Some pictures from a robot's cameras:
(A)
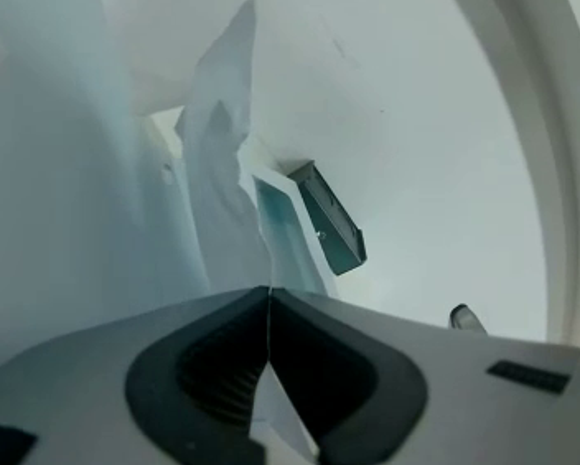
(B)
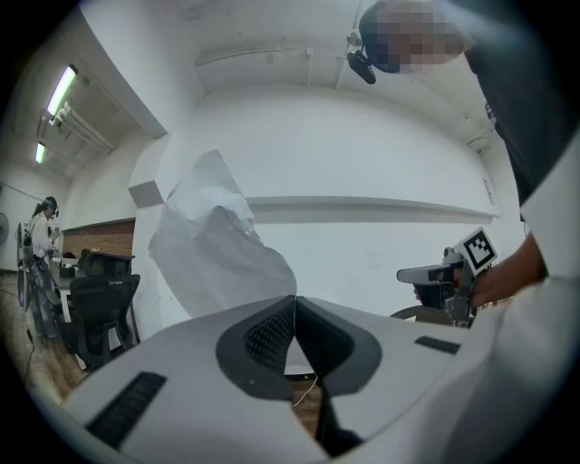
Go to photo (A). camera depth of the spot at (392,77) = 46.3 cm.
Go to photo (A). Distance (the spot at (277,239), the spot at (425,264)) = 55.5 cm.
